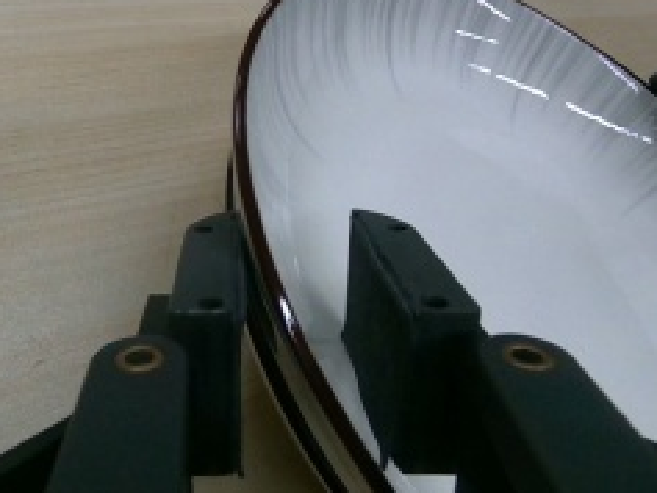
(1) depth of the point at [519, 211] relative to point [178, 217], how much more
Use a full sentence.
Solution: Behind point [178, 217], at a greater camera distance, sits the point at [519, 211], by 1.8 inches.
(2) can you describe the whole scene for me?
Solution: a glossy white dish with a dark brown rim and grey streaks around its inside wall sits on a light wood-grain surface, and there seems to be another dark-edged rim just beneath it. two black gripper fingers reach in from the bottom, one outside the rim and one inside. bright reflections show on the dish near the top right.
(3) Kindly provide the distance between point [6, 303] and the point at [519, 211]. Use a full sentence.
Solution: The distance separating point [6, 303] and the point at [519, 211] is roughly 6.0 inches.
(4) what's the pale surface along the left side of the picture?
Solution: a light wood-grain surface, probably a tabletop
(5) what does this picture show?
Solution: a black two-fingered gripper has its jaws on either side of the rim of a shiny white dish with a dark brown edge.
